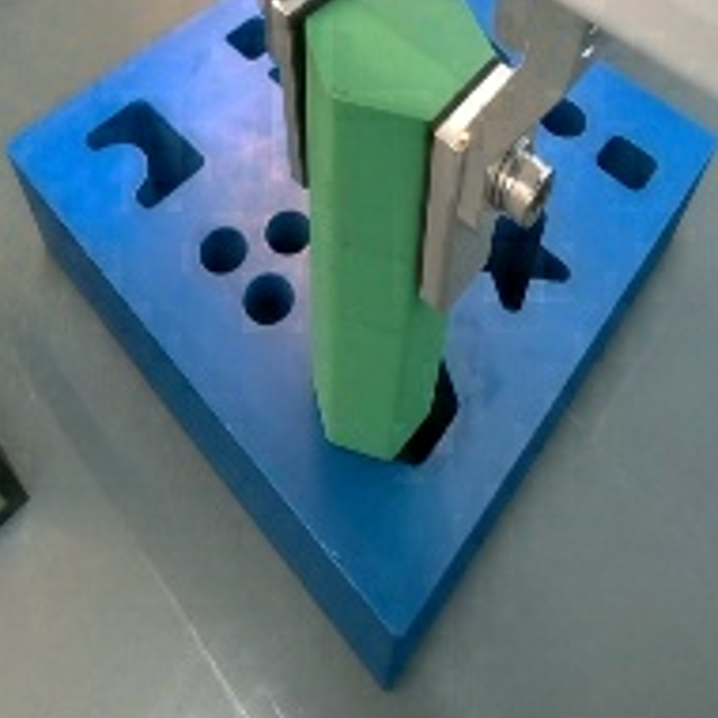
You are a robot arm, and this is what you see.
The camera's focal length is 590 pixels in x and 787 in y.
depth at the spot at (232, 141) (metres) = 0.262
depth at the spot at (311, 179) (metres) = 0.144
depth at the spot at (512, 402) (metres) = 0.208
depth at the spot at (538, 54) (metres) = 0.097
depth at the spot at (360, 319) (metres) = 0.153
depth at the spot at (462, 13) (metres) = 0.129
